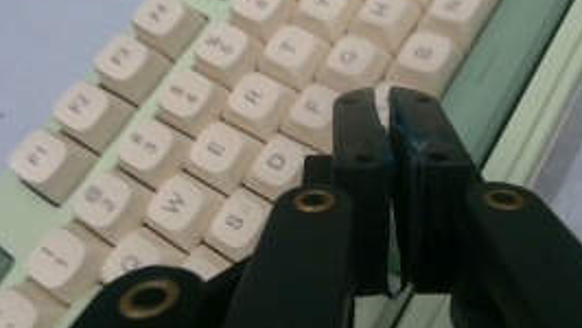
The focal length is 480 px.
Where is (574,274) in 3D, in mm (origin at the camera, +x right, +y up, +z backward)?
(37, -14, -57)

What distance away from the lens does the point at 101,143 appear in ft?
0.504

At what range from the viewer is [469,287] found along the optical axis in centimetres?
7.7

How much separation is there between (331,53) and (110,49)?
7.1 cm

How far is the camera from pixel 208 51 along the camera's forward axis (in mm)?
149

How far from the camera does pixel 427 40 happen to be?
0.431 ft

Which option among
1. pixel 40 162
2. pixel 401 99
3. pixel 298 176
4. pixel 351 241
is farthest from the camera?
pixel 40 162

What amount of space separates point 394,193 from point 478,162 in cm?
3.8

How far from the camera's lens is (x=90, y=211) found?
0.139 metres

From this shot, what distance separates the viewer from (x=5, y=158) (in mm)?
213

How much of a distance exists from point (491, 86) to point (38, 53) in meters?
0.207

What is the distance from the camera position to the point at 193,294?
0.066 meters

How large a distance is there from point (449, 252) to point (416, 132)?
0.023 m

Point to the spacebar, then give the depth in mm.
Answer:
(515, 29), 125 mm

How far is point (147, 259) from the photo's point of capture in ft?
0.429

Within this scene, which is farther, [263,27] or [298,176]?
[263,27]

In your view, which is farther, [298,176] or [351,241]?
[298,176]

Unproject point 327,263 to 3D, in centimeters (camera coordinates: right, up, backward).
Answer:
(0.5, -1.4, -6.5)
